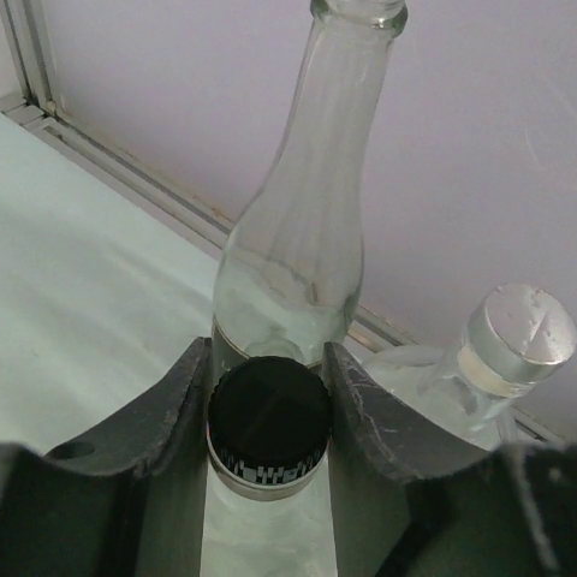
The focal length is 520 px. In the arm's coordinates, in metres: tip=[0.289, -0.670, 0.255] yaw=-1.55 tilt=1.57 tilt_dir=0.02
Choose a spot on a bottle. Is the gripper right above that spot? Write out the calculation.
Bottle: pixel (457, 385)
Spot straight below the gripper: (217, 546)
Gap right in the picture ≈ 0.078 m
Gap up in the picture ≈ 0.016 m
Picture right, in the arm's axes = (cos(yaw), sin(yaw)) = (cos(-1.55), sin(-1.55)) = (0.021, -1.000)
Picture up, in the arm's axes = (-sin(yaw), cos(yaw)) = (1.000, 0.021)
Move = gap right * picture right + gap up * picture up = 0.078 * (0.021, -1.000) + 0.016 * (1.000, 0.021) = (0.018, -0.078) m
New position = tip + move = (0.289, -0.670) + (0.018, -0.078) = (0.307, -0.748) m
Length of the move = sqrt(0.018^2 + (-0.078)^2) = 0.080 m
Lined up (within 0.02 m)? 0.080 >= 0.02, so no
